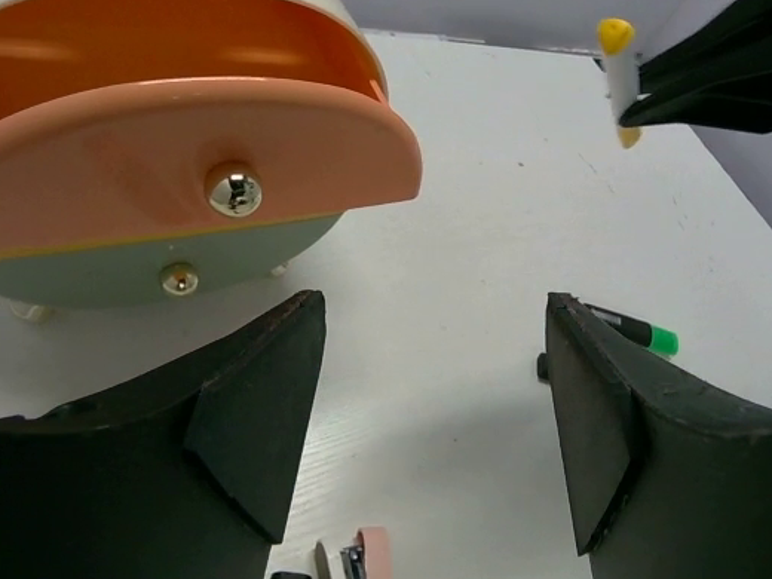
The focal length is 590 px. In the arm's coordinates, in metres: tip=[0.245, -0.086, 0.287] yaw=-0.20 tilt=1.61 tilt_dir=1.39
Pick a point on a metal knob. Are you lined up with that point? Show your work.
Metal knob: at (178, 278)
Going straight down, the gripper lands at: (252, 554)
Gap right in the image ~ -0.086 m
Gap up in the image ~ 0.131 m
Image right, in the arm's axes = (cos(yaw), sin(yaw)) = (cos(-0.20), sin(-0.20)) = (0.980, -0.199)
Image up, in the arm's axes = (-sin(yaw), cos(yaw)) = (0.199, 0.980)
Move = gap right * image right + gap up * image up = -0.086 * (0.980, -0.199) + 0.131 * (0.199, 0.980) = (-0.058, 0.145) m
Goal = tip + move = (0.245, -0.086) + (-0.058, 0.145) = (0.187, 0.059) m
Length of the move = sqrt((-0.058)**2 + 0.145**2) = 0.156 m
Lined up (within 0.02 m)? 0.156 >= 0.02, so no
